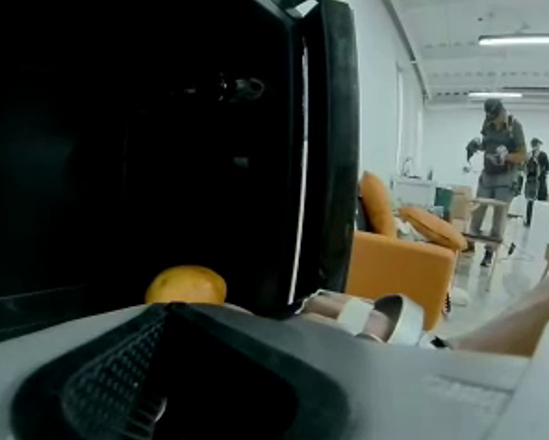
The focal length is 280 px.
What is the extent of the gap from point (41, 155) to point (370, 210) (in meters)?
1.882

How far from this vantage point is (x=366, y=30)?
6.805 feet

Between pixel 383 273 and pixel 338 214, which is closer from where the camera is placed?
pixel 338 214

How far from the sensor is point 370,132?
2.237m

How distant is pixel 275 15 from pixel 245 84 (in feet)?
0.258

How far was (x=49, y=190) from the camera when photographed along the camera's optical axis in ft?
1.082

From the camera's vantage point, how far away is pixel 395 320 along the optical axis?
226 millimetres

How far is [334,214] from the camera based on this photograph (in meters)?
0.324

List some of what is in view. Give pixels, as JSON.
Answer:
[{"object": "orange", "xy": [186, 288]}]

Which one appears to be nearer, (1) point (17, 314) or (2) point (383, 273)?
(1) point (17, 314)

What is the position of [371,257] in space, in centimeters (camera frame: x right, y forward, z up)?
(48.6, 149.5, -18.6)

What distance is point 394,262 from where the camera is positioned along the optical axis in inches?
57.87

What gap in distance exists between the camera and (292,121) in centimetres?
30.6

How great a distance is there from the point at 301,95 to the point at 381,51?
9.138ft

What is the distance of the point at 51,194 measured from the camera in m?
0.333

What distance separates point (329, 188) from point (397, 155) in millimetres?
3386

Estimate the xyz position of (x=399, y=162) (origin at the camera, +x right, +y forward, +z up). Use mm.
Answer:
(1501, 3440, 624)
